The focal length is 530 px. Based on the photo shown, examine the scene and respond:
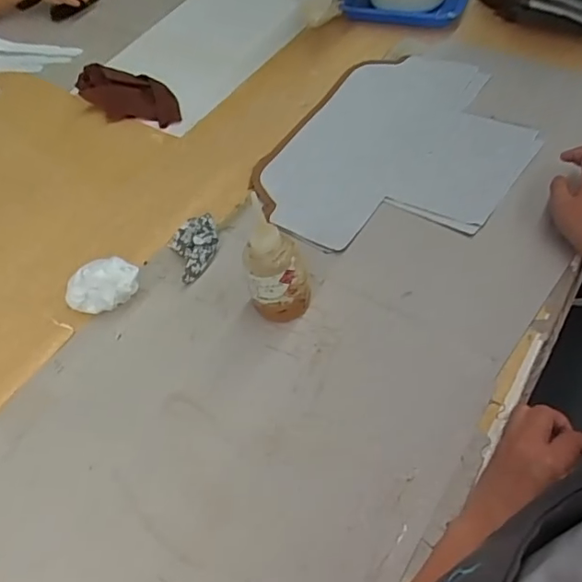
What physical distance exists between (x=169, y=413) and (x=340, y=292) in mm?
224

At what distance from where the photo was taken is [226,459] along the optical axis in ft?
1.700

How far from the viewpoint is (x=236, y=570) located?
0.456 metres

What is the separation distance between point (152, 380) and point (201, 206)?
250 millimetres

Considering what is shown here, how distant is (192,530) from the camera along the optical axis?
0.481 meters

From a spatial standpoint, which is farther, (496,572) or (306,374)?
(306,374)

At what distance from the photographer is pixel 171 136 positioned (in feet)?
2.631

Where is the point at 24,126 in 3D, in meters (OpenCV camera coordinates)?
(-0.421, -0.260, 0.845)

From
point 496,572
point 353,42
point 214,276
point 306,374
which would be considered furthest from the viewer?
point 353,42

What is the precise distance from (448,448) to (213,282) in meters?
0.322

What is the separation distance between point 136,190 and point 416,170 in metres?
0.385

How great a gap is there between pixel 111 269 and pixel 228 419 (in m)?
0.215

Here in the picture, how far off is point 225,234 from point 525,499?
0.441 meters

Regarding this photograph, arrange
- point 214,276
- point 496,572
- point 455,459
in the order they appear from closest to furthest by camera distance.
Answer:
point 496,572 → point 455,459 → point 214,276

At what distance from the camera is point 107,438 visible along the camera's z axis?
54.3cm

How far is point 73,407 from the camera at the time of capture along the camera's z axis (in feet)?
1.852

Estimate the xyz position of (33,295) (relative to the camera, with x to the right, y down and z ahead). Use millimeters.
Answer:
(-320, 5, 665)

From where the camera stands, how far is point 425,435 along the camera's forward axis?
0.499 metres

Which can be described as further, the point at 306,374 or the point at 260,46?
the point at 260,46

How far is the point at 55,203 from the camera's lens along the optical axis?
74.3cm

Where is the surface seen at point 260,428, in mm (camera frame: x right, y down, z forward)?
(-31, 136, 530)

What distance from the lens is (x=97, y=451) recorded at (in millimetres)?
536

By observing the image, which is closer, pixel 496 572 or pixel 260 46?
pixel 496 572
